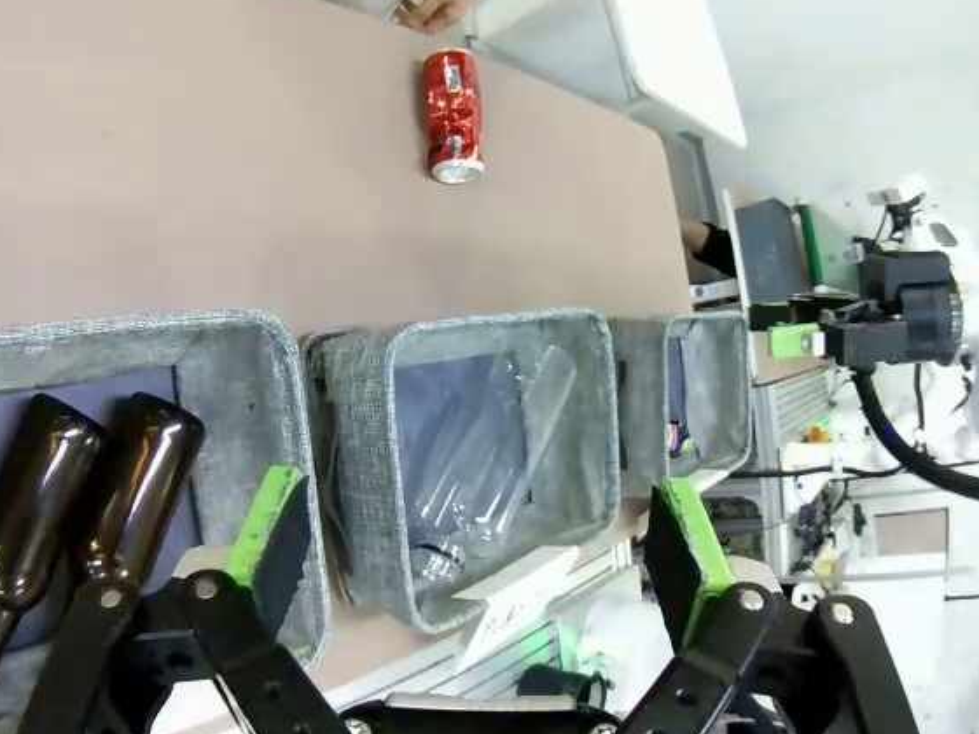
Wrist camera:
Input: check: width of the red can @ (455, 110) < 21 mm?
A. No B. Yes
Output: A
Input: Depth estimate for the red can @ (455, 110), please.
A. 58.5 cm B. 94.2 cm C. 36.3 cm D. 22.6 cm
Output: A
